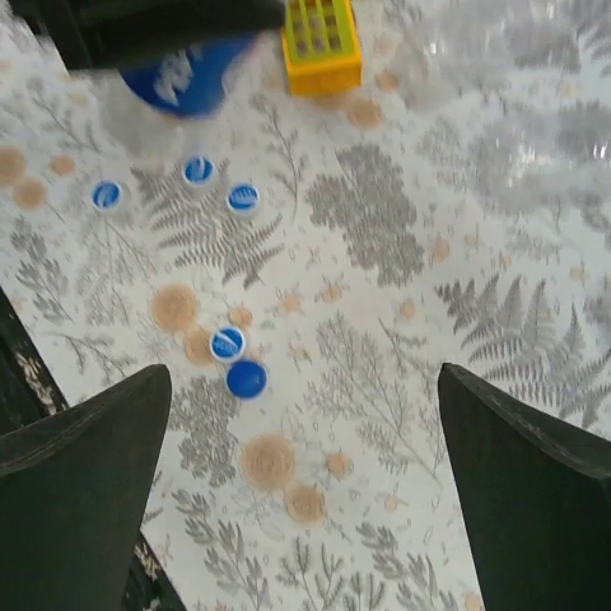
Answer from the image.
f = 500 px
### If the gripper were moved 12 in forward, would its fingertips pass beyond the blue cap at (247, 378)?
Yes

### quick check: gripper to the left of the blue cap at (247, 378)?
No

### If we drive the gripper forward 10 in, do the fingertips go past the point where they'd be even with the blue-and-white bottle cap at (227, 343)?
Yes

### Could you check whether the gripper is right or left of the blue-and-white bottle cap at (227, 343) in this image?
Right

